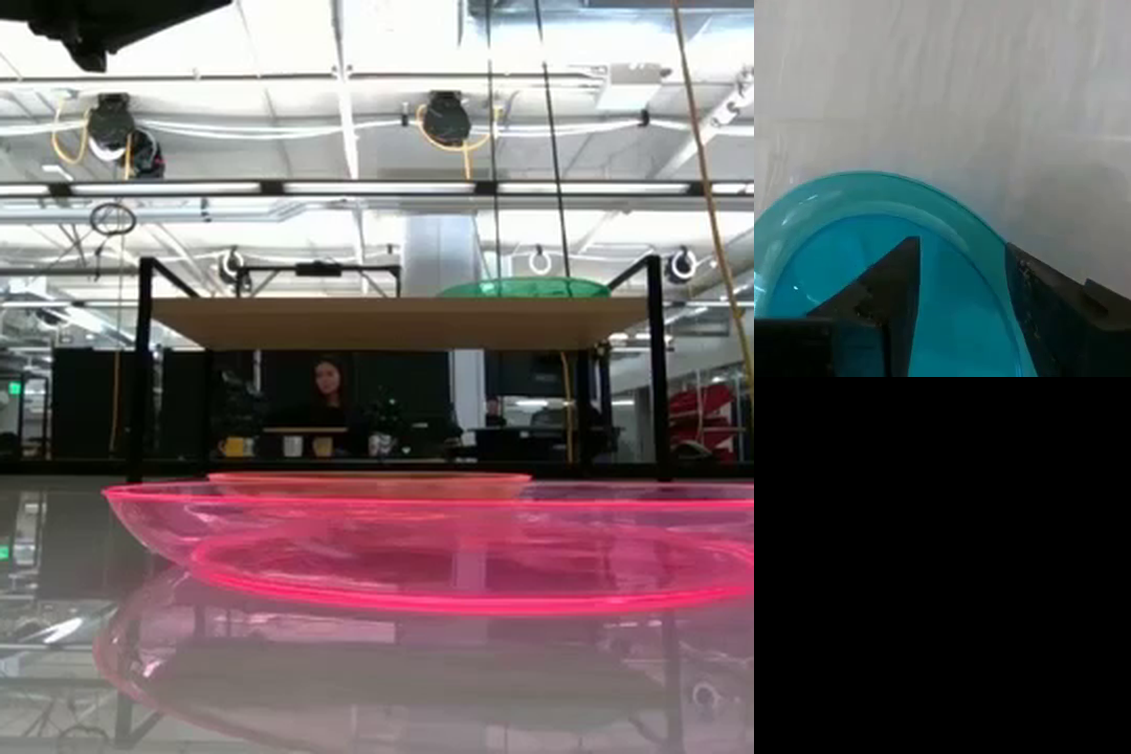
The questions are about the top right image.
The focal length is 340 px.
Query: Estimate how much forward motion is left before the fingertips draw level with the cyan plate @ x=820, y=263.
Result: 5 centimetres from the fingertips.
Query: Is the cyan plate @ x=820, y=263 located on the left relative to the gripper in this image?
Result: Yes.
